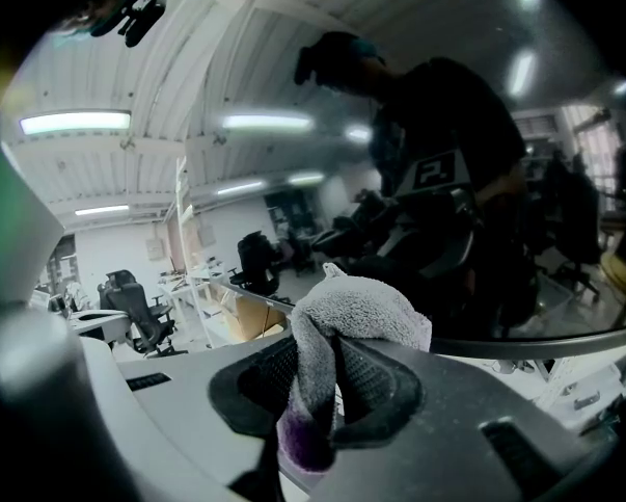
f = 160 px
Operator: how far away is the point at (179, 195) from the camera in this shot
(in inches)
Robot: Estimated at 41.6 inches.
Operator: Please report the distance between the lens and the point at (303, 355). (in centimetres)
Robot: Looks like 8.5 centimetres.
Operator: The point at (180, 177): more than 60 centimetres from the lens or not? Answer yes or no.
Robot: Yes.
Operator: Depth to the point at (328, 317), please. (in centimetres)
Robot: It's about 8.8 centimetres away.
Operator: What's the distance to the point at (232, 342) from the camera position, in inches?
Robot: 34.3 inches, roughly.
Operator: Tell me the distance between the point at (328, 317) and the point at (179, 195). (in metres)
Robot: My estimate is 1.565 metres.
